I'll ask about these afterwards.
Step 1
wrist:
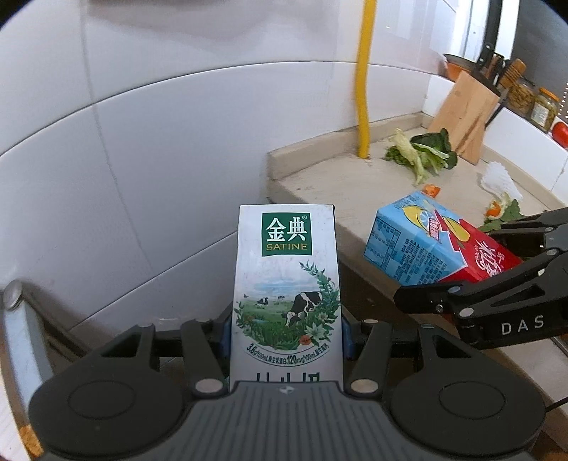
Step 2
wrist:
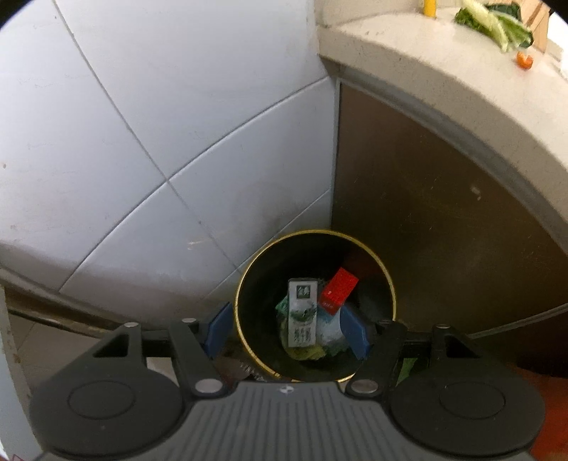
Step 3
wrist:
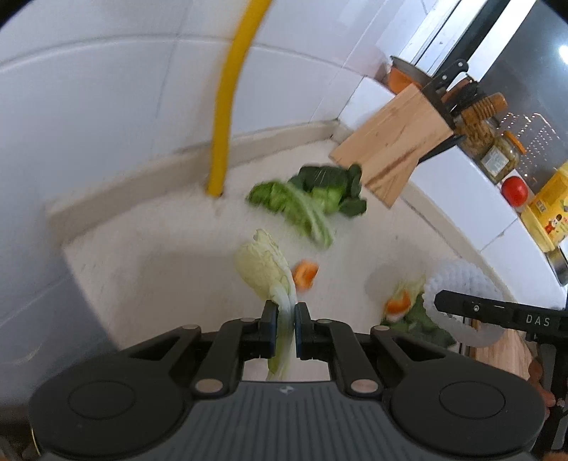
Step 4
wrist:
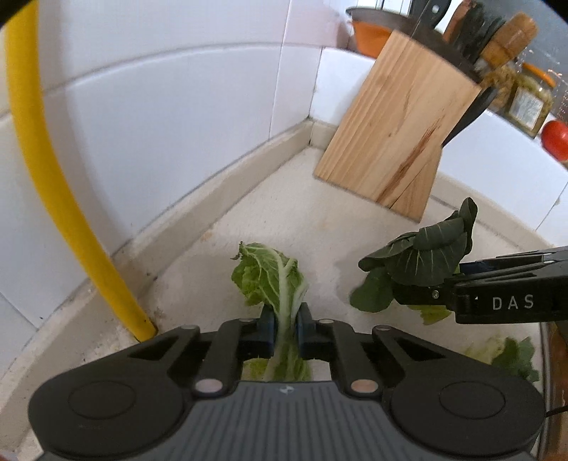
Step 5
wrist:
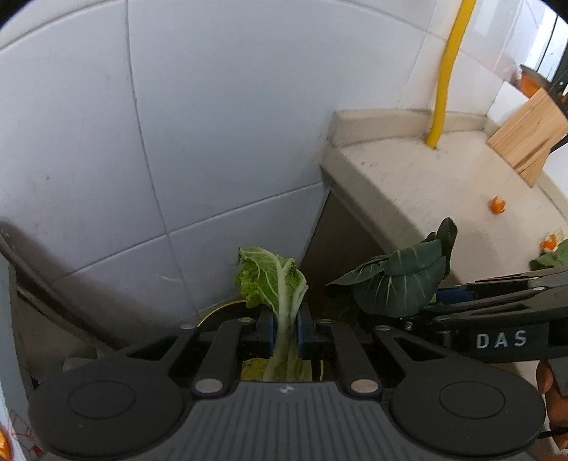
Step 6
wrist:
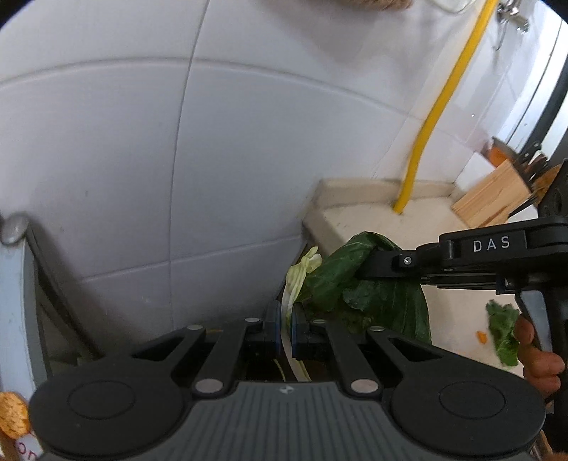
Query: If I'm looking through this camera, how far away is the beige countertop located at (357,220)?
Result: The camera is 0.392 m from the beige countertop located at (357,220).
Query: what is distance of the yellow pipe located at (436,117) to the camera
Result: The depth is 0.359 m.
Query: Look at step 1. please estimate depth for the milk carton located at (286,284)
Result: About 0.129 m from the camera.
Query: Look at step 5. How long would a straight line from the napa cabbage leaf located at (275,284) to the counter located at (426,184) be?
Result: roughly 0.244 m
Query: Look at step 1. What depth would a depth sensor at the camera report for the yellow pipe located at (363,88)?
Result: Estimated at 0.373 m.
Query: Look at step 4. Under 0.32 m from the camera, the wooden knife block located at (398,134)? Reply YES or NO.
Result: YES
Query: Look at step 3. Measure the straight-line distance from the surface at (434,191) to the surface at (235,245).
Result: Somewhere around 0.454 m.
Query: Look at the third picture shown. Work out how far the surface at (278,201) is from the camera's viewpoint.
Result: Around 0.310 m.
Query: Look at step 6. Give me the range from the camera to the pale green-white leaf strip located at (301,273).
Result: I'd say 0.158 m.
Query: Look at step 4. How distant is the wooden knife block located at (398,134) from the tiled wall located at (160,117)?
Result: I'd say 0.238 m.
